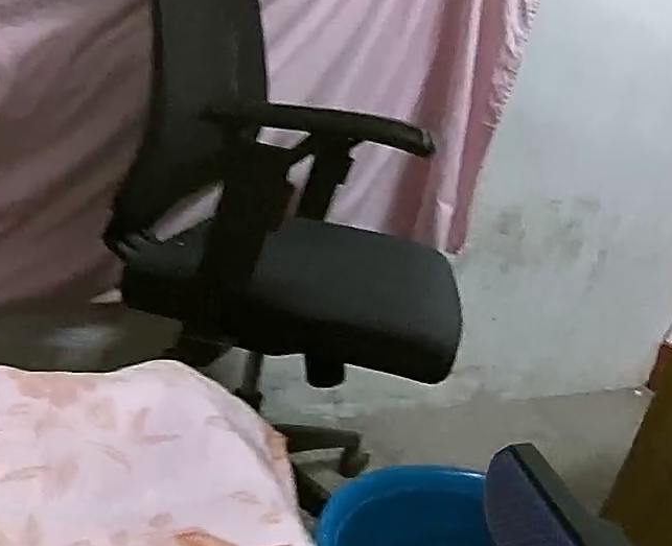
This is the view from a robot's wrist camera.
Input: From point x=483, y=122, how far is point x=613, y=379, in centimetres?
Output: Roughly 123.7 cm
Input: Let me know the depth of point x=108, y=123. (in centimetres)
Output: Roughly 100.0 cm
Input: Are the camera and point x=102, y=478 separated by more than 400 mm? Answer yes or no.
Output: No
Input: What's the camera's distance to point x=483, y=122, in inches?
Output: Roughly 49.4 in
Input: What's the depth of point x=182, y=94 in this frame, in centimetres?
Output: Roughly 68.2 cm
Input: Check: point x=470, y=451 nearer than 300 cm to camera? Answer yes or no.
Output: Yes
